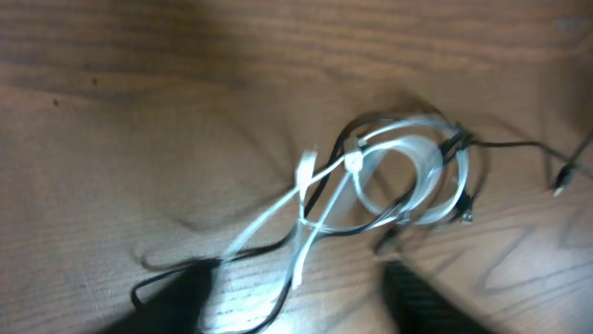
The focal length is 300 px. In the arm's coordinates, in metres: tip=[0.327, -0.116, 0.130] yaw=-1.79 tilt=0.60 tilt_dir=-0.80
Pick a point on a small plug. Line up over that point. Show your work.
Small plug: at (565, 175)
Going straight down, the gripper lands at: (231, 218)
Error right in the image: about 0.393 m
Error up in the image: about 0.036 m
Image right, in the arm's axes = (cos(yaw), sin(yaw)) = (cos(-1.79), sin(-1.79)) = (-0.217, -0.976)
Image up, in the arm's axes = (-sin(yaw), cos(yaw)) = (0.976, -0.217)
Move = error right * image right + error up * image up = 0.393 * (-0.217, -0.976) + 0.036 * (0.976, -0.217) = (-0.050, -0.391) m
Goal = tip + move = (0.327, -0.116) + (-0.050, -0.391) = (0.277, -0.507) m
Length of the move = sqrt((-0.050)^2 + (-0.391)^2) = 0.394 m
Lined up already (within 0.02 m)? 0.394 >= 0.02, so no
